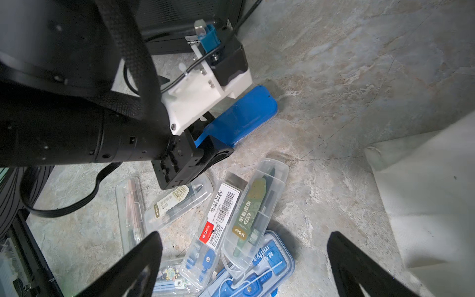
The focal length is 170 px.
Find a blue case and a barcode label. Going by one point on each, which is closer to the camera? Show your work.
Blue case: at (273, 266), depth ≈ 19.4 cm
Barcode label: at (223, 203), depth ≈ 23.4 cm
Depths: 19.4 < 23.4
Answer: blue case
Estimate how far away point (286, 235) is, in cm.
21.5
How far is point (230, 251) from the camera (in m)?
0.203
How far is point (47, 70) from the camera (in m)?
0.081
